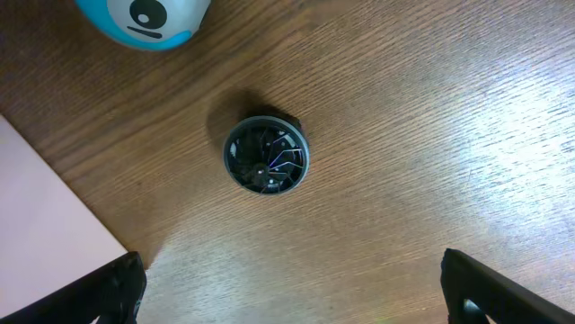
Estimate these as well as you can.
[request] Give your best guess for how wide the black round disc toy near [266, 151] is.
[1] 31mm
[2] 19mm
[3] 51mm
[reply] [3] 51mm
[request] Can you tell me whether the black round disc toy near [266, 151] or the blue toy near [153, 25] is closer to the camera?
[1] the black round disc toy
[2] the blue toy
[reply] [2] the blue toy
